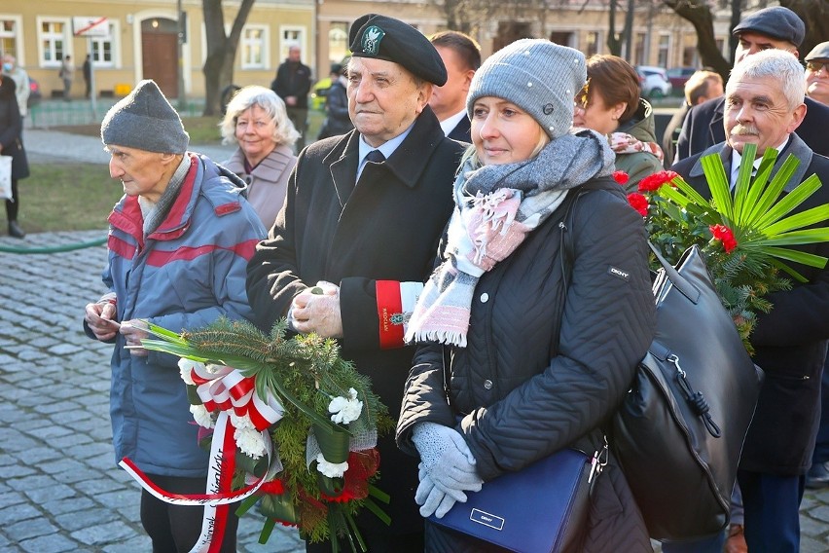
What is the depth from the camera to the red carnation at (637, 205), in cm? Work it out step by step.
Opposite edges: (627, 194), (647, 214)
Actual size across the line of sight ≈ 9.2 cm
Apparent size = sqrt((647 - 627)^2 + (214 - 194)^2) = 28 px
Focal length ≈ 940 px
Depth = focal length * actual size / apparent size = 940 * 9.2 / 28 = 308.9 cm
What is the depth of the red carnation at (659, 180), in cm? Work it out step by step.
Opposite edges: (637, 189), (677, 173)
Actual size across the line of sight ≈ 14.6 cm
Apparent size = sqrt((677 - 637)^2 + (189 - 173)^2) = 43 px
Depth = focal length * actual size / apparent size = 940 * 14.6 / 43 = 319.2 cm
